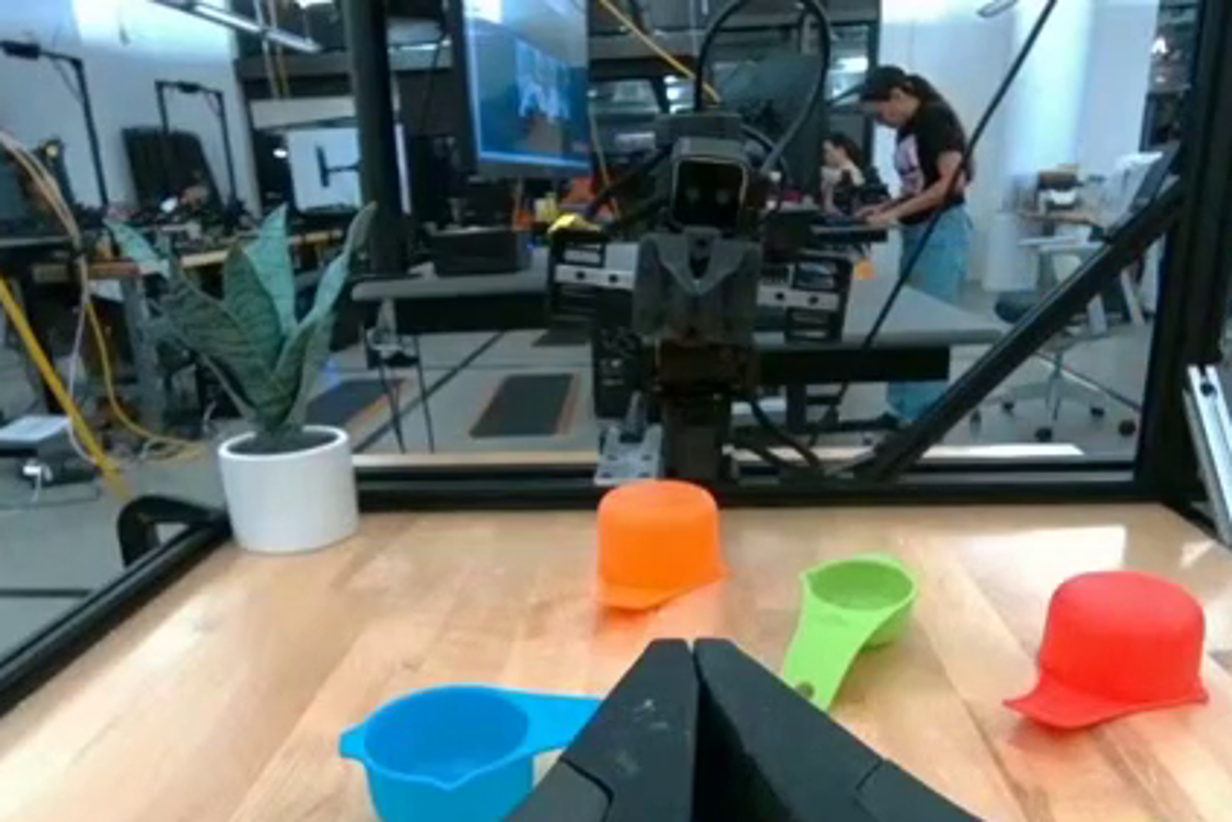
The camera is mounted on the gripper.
200 mm of clearance, enough for the orange cup seen at [659, 514]?
Yes

What's the spatial distance between the light blue cup seen at [452, 741] and the red cup seen at [1125, 631]? No need to be exact.
Around 323 mm

